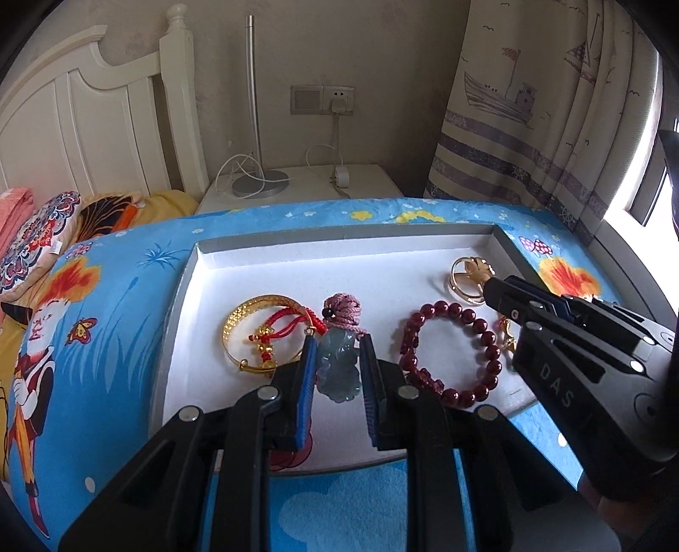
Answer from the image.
Judging by eye, the spot at pixel (x=237, y=349) is 16 cm from the camera.
From the spot at pixel (x=160, y=106) to the spot at pixel (x=285, y=413) it is 81 cm.
The straight-line distance between the spot at pixel (x=422, y=350) and the spot at pixel (x=237, y=349) is 13 cm.
Relative to the camera, the spot at pixel (x=430, y=334) sits at a depth of 18 cm.
